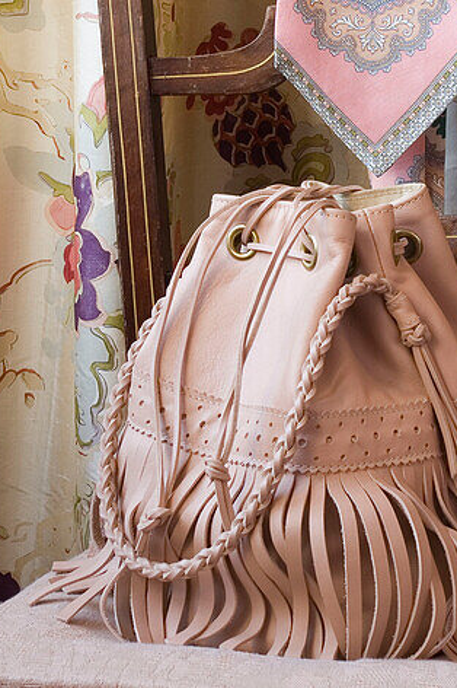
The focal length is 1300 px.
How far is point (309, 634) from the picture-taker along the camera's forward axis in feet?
2.14

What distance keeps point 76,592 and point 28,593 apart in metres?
0.03

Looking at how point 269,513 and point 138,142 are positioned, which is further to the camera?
point 138,142

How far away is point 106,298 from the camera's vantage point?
99 cm

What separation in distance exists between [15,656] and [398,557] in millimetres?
187

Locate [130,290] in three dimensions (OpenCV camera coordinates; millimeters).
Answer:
(-68, -37, 906)

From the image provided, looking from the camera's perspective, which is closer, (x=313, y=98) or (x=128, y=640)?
(x=128, y=640)

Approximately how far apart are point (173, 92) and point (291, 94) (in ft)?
0.55

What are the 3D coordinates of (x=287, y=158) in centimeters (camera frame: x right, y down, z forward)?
(5, -15, 104)

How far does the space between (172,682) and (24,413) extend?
1.65ft

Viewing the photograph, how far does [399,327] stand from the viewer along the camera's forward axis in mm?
673

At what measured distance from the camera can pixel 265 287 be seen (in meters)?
0.68

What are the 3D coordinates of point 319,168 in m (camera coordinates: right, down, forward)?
(0.07, -0.14, 1.04)

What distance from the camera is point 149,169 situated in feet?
2.94

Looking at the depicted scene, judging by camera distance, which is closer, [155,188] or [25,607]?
[25,607]

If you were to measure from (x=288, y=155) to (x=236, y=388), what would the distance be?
0.42m

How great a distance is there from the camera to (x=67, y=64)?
105 cm

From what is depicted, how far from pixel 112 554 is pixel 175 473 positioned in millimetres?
66

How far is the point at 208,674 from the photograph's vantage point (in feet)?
2.00

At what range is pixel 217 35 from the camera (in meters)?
1.04

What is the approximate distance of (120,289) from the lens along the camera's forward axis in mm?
990
